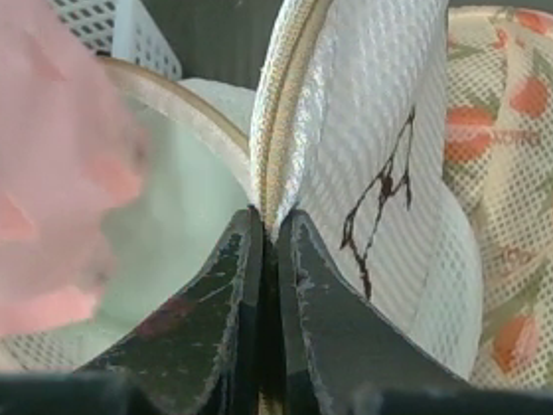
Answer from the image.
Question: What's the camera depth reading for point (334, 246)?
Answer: about 16.2 cm

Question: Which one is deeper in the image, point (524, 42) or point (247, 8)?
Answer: point (247, 8)

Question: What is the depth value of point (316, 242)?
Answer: about 12.4 cm

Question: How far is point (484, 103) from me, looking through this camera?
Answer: about 36.0 cm

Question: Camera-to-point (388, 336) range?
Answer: about 8.9 cm

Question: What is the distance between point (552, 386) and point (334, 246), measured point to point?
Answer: about 21.6 cm

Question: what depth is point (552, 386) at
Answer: about 33.8 cm

